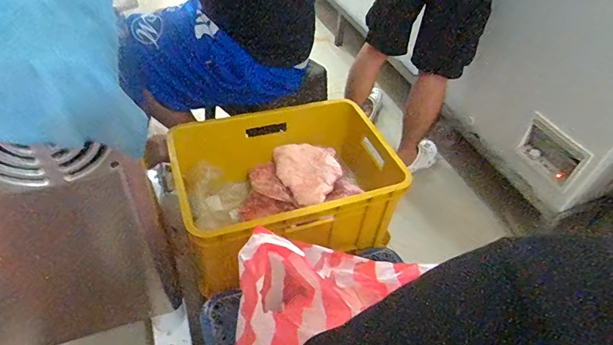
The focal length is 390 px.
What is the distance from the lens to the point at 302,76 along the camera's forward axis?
42.48 inches

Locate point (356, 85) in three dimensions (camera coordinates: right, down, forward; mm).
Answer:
(245, -430, 1936)

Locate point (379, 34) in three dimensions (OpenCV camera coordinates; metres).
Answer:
(0.277, -0.522, 1.481)

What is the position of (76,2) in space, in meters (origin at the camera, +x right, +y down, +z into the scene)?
(-0.245, -0.181, 0.417)

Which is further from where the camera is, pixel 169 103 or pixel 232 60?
pixel 169 103

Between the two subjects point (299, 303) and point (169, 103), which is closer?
point (299, 303)

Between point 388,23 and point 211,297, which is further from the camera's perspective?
point 388,23

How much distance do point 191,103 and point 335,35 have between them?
1507 mm

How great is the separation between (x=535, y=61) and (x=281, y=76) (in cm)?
73.5

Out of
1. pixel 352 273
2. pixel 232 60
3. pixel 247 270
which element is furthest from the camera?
pixel 232 60

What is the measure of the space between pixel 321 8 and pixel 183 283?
206.8cm

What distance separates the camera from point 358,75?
189.1 cm

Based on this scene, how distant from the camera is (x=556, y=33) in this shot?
1059mm

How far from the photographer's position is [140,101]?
1.182 meters

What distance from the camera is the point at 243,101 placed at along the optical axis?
3.659 ft

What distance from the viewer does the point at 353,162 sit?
1.170 meters

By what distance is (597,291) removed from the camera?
0.243 meters

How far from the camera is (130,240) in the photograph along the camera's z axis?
0.901 m

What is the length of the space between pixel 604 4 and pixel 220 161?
3.557 feet

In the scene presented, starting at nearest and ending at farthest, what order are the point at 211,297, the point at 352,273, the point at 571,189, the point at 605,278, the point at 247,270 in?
1. the point at 605,278
2. the point at 247,270
3. the point at 352,273
4. the point at 211,297
5. the point at 571,189

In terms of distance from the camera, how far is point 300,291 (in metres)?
0.534

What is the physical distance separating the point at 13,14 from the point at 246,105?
2.488 ft

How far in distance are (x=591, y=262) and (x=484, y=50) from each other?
1.044m
